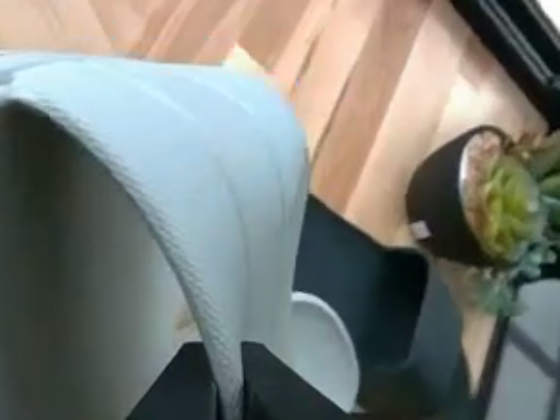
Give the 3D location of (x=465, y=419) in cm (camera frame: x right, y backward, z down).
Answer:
(13.0, -45.8, 15.0)

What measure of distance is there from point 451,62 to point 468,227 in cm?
19.0

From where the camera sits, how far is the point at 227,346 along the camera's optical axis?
0.090 metres

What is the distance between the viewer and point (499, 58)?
2.034 ft

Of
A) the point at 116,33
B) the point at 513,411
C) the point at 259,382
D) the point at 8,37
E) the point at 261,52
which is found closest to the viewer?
the point at 259,382

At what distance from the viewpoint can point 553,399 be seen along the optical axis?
2.216 metres

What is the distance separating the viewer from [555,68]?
2.137 ft

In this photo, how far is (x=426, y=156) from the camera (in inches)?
20.75

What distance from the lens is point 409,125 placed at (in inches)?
20.44

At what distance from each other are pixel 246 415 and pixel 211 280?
2.0 cm

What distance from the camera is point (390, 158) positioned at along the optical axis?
49.7cm

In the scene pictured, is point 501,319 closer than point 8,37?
No

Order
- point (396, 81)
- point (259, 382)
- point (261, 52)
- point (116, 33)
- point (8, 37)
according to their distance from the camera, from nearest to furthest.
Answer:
point (259, 382)
point (8, 37)
point (116, 33)
point (261, 52)
point (396, 81)

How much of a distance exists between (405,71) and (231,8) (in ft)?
0.565

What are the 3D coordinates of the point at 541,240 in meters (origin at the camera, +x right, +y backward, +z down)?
(0.182, -0.475, 0.023)

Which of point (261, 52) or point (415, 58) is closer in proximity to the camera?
point (261, 52)

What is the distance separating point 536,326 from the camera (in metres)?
2.230

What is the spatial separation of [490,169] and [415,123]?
90 millimetres

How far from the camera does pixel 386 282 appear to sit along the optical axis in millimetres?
416

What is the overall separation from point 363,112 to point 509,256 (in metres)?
0.145

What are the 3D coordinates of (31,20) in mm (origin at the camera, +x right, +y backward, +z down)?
(-112, -274, -86)

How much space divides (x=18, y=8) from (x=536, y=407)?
222.2 centimetres

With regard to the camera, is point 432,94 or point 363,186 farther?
point 432,94
